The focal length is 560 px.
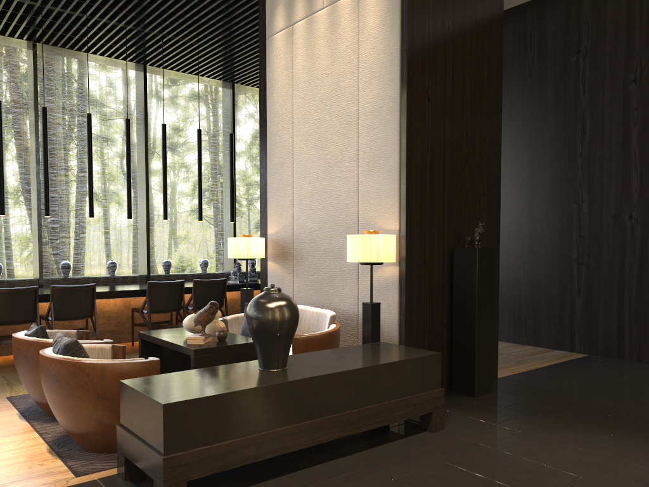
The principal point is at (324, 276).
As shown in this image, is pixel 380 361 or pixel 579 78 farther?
pixel 579 78

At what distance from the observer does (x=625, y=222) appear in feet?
19.7

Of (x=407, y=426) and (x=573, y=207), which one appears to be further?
(x=573, y=207)

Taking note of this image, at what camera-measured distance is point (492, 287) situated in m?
4.63

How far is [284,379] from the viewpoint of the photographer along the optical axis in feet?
9.84

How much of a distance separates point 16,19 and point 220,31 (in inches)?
94.2

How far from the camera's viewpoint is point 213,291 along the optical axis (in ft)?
23.2

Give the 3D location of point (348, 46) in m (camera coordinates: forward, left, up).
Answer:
(4.85, -0.21, 1.99)

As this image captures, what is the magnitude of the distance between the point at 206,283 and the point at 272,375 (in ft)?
13.3

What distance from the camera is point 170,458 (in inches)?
100

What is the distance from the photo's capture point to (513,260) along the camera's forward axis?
706 centimetres

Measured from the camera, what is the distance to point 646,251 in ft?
19.2

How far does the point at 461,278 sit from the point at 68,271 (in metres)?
5.75

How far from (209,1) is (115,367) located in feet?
15.7

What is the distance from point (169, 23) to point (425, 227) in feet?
15.0

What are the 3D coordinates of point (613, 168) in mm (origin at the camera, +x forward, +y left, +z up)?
(6067, -3129, 1172)

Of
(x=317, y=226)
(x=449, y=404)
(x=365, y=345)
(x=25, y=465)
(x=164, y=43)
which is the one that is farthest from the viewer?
(x=164, y=43)

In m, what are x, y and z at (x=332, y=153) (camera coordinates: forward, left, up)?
(5.07, -0.07, 1.11)

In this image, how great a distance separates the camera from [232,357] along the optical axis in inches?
160

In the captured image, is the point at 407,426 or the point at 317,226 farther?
the point at 317,226

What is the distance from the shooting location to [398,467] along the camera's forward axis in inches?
123

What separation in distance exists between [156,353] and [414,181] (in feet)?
8.40

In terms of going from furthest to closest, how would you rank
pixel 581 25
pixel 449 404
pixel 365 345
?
pixel 581 25
pixel 449 404
pixel 365 345
